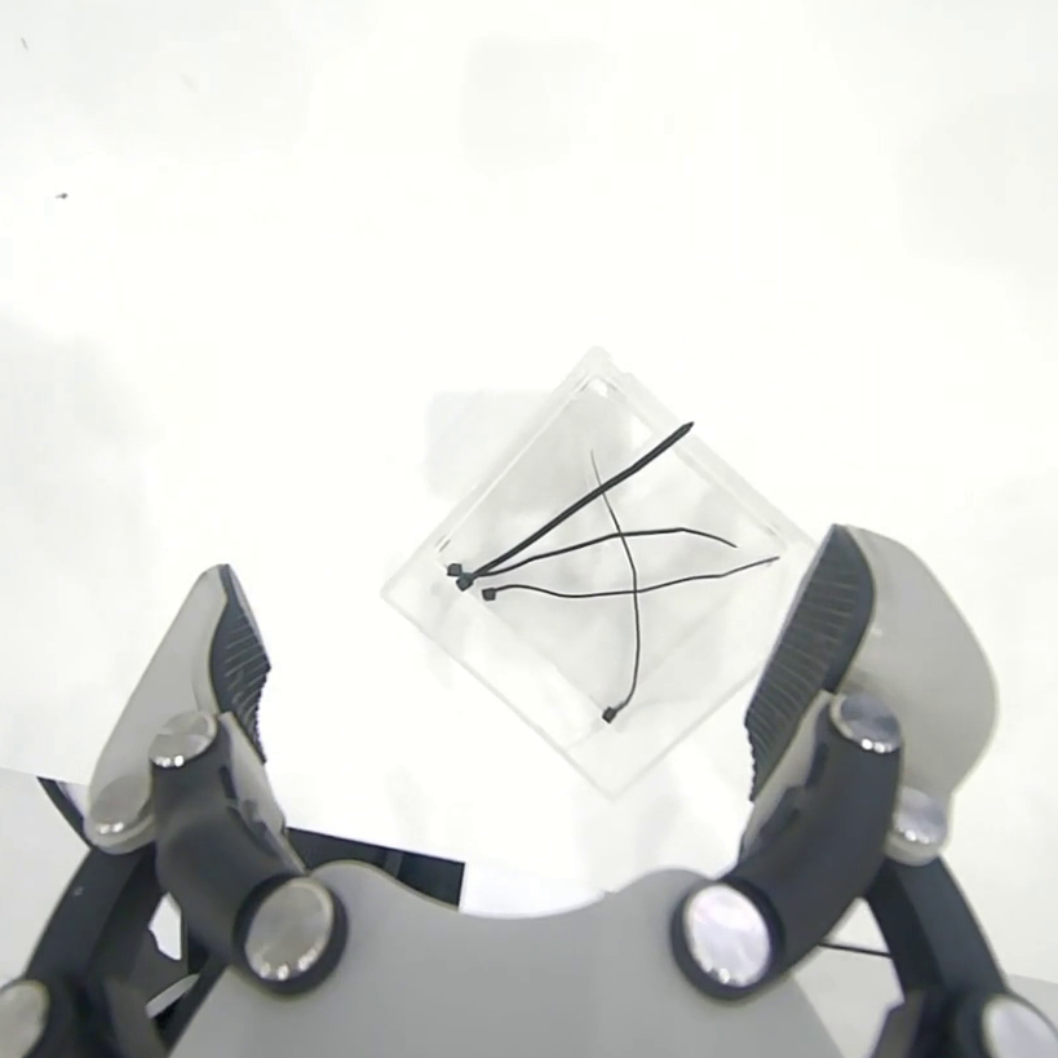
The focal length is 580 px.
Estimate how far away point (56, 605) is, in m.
0.24
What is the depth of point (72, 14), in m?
0.19
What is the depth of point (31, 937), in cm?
117.9
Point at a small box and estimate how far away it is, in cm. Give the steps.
Position in the image: (556, 651)
Edges: (505, 701), (719, 460)
Span in the image = sqrt((719 - 505)^2 + (701 - 460)^2) = 322 px
Real span ≈ 11.6 cm
Depth = focal length * real span / span in the image = 580 * 11.6 / 322 = 20.9 cm
